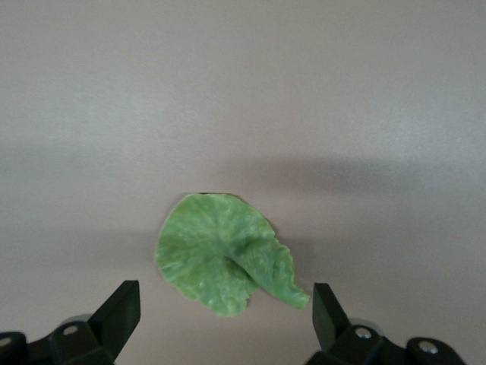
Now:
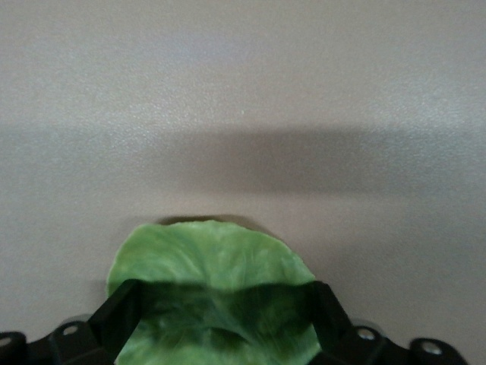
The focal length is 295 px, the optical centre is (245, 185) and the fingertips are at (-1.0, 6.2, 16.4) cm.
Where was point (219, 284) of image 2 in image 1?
[224, 230]
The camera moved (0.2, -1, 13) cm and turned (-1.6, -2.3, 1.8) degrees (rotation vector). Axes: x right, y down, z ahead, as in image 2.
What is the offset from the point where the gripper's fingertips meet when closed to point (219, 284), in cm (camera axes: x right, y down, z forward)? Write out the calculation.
Same point in image 1: (224, 230)
Lens distortion: small
With the camera's turn undone = (224, 230) rotated by (1.6, 2.3, -1.8) degrees = (237, 222)
Shift in y = 222 − 284 = -62 px
Pixels from centre = 222 − 185 = 37 px
Depth = (focal length × move down − pixels from centre × move ahead) ÷ shift = (295 × (-1) − 37 × 13) ÷ (-62) = (-295 − 481) ÷ (-62) = -776 ÷ (-62) = 12.5 cm
Right of the camera = (x − centre x) × depth ÷ focal length = (219 − 245) × 12.5 ÷ 295 = -1.1 cm
Down from the camera = (y − centre y) × depth ÷ focal length = (284 − 185) × 12.5 ÷ 295 = 4.2 cm
From the fingertips = (right, down, depth) − fingertips = (-1.1, 4.2, 12.5) − (-1.0, 6.2, 16.4) = (-0.1, -2.0, -3.9) cm
Would closing now pinch that exact spot? no
